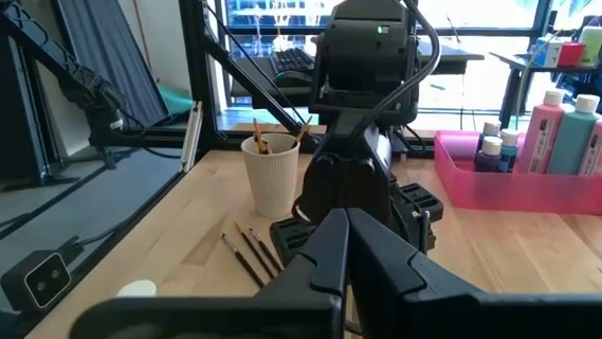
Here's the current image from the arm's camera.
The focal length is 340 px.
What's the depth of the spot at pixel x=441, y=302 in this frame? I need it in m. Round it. approx. 0.04 m
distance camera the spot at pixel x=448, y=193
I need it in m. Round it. approx. 0.55 m
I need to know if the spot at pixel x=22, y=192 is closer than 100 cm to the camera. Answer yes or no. no
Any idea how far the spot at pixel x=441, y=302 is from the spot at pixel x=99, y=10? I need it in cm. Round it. approx. 324 cm
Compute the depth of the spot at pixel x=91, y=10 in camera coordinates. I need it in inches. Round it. approx. 100 in
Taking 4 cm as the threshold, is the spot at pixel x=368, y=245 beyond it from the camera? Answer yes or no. yes
